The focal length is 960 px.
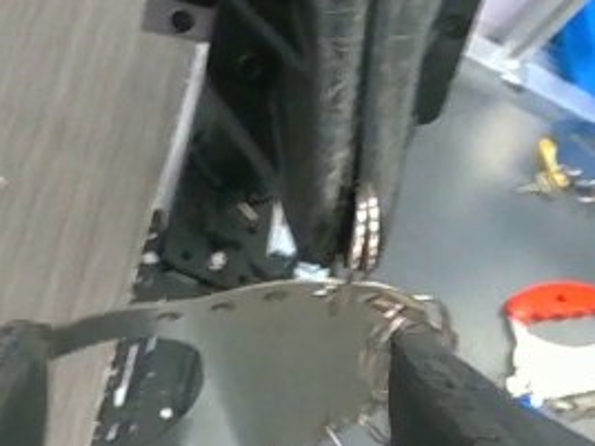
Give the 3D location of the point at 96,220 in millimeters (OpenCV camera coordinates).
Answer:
(-125, -1, 589)

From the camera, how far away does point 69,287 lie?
0.55 m

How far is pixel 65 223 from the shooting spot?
57.6 cm

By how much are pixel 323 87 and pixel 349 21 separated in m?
0.01

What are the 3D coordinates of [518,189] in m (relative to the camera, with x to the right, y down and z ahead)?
(0.184, -0.028, 0.823)

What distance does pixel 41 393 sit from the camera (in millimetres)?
138

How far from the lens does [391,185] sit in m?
0.17

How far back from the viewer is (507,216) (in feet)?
2.61

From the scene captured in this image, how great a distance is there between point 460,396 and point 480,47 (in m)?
0.84

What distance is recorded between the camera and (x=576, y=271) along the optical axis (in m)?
0.80

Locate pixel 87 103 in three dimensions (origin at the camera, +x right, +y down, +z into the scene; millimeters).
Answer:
(-142, -81, 637)

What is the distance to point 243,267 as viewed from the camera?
24.14 inches

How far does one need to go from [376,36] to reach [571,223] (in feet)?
2.28

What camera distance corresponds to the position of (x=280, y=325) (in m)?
0.17

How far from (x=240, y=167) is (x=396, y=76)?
18.17 inches

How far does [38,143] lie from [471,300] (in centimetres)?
33.5

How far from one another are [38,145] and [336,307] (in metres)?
0.47

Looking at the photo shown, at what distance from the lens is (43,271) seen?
551 mm
